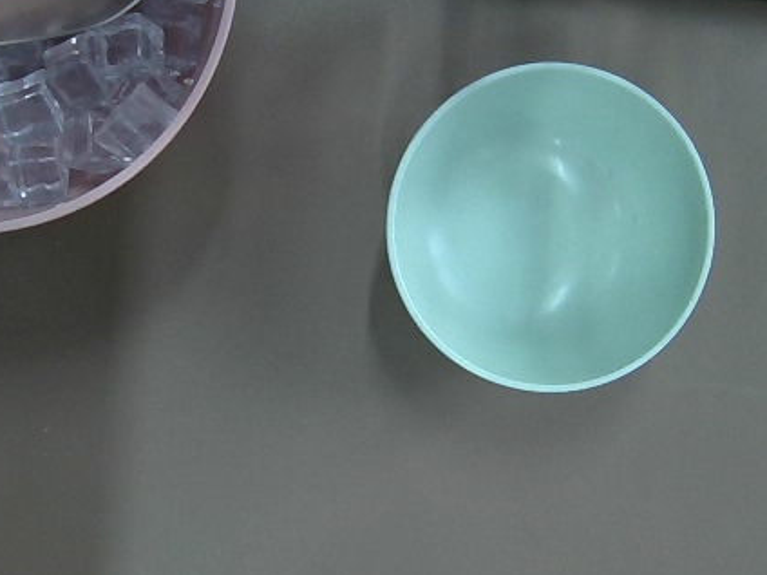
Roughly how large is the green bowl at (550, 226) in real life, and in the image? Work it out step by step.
True size ≈ 13.6 cm
Edges: (386, 227), (715, 227)
Size in pixels = 715 − 386 = 329 px
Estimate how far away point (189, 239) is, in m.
0.396
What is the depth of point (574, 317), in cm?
38.4
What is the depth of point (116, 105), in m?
0.332
